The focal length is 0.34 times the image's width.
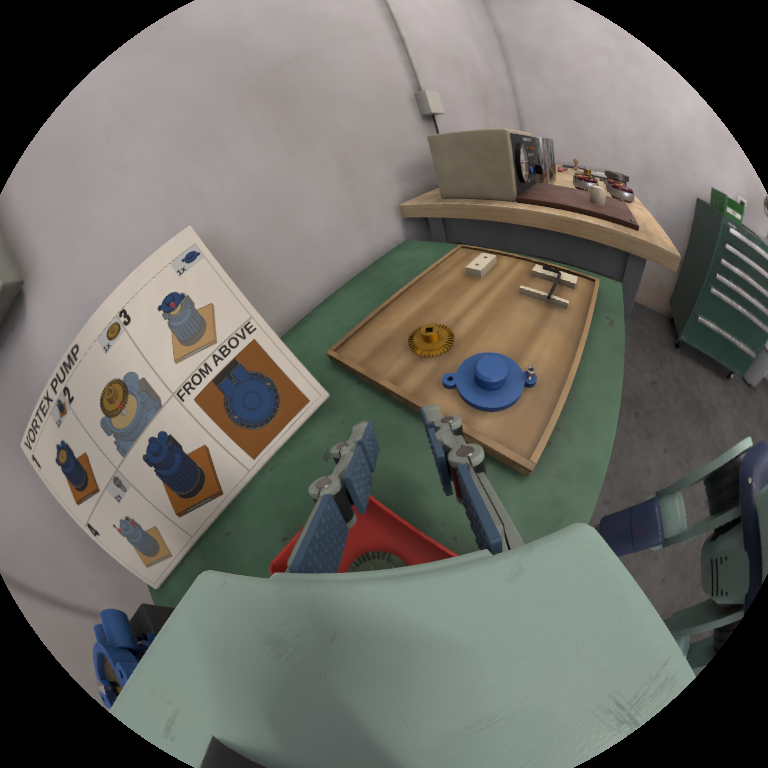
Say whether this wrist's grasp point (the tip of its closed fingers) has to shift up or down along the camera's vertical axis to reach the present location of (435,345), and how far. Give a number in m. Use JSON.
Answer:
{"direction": "up", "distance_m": 0.085}

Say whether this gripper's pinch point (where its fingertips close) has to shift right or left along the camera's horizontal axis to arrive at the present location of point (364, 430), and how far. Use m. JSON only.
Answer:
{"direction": "left", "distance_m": 0.023}

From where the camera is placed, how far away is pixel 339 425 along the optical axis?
299 millimetres

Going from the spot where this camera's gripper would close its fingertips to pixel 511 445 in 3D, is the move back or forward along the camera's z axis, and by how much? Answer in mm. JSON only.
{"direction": "forward", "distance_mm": 49}

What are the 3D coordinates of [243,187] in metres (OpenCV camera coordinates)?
(-0.227, -0.318, 0.288)

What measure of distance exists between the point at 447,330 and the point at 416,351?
0.051 meters

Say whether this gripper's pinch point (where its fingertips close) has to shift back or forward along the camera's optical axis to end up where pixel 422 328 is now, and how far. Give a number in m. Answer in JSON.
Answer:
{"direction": "forward", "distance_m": 0.152}

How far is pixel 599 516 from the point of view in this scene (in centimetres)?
66.7

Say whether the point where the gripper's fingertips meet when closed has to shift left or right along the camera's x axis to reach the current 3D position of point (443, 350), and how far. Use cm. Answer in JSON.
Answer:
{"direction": "right", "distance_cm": 6.2}

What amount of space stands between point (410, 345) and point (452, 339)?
54 millimetres

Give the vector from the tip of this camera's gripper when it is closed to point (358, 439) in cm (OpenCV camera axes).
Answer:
(-2.6, -0.3, -0.9)

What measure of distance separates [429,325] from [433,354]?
4.0cm

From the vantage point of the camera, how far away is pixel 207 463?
24.9 cm

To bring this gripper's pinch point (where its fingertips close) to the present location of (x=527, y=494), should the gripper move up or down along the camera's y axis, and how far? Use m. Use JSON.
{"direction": "down", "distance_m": 0.062}

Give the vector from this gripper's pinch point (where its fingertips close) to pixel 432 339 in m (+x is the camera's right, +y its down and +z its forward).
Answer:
(0.050, -0.092, 0.145)

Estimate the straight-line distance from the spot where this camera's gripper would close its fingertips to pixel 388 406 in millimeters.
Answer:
132

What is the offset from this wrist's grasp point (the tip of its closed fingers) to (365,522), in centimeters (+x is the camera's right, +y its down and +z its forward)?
(-2.7, 9.1, 4.9)

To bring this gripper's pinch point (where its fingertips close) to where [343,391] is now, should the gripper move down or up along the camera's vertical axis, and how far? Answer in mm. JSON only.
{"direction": "up", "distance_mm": 28}

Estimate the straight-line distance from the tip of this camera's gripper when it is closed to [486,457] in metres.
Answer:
0.112

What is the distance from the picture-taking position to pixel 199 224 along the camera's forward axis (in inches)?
10.52
